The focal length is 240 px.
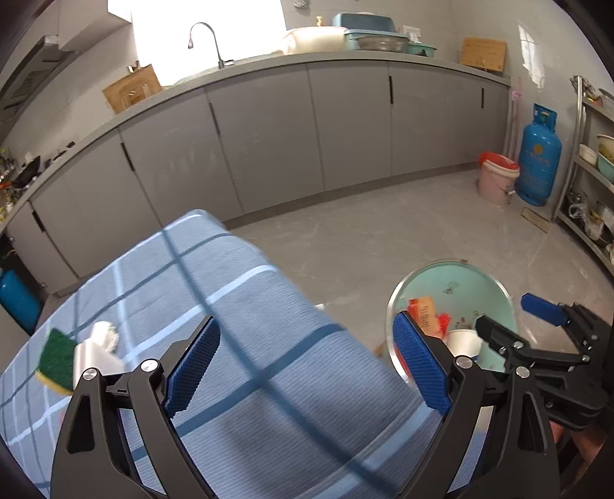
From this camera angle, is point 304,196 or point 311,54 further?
point 304,196

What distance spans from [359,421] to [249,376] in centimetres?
9.1

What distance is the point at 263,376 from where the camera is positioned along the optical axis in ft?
0.544

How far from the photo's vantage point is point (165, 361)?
0.231 feet

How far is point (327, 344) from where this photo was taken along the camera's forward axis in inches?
7.05

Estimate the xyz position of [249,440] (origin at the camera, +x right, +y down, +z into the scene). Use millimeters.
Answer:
(-40, 136, 127)

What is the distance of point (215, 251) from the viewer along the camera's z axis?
292 mm

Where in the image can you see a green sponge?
[57, 359]

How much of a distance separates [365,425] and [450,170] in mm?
1667

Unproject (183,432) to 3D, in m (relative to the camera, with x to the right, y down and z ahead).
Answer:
(-0.098, 0.145, 0.131)

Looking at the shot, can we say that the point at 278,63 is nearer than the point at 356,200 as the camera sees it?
Yes

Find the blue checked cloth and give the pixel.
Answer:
[230,307]

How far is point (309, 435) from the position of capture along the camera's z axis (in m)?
0.127

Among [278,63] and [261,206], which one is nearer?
[278,63]

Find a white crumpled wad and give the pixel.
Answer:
(102,341)

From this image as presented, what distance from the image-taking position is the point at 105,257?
1015 millimetres

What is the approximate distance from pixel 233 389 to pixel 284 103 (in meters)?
1.013

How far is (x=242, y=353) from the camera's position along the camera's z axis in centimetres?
18.3

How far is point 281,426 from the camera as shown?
5.29 inches

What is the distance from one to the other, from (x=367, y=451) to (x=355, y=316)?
0.655 metres
